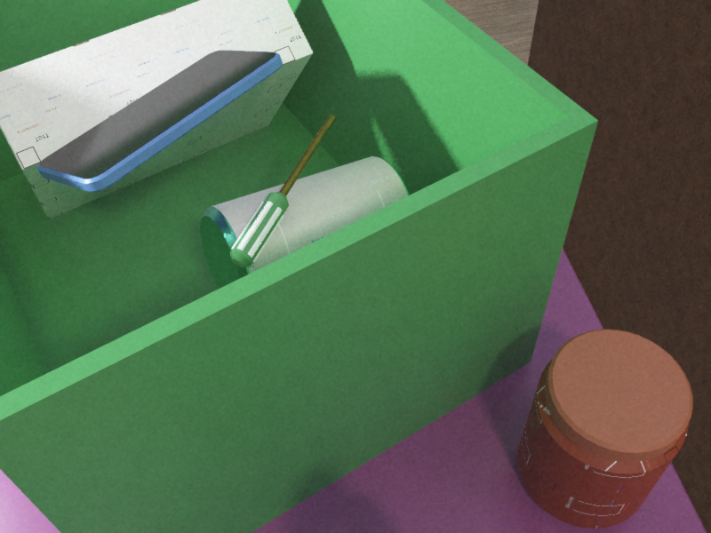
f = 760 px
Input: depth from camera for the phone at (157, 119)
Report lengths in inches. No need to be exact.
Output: ~17 in
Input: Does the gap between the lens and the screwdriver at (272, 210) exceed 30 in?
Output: no
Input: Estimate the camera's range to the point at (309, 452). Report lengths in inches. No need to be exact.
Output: ~17 in
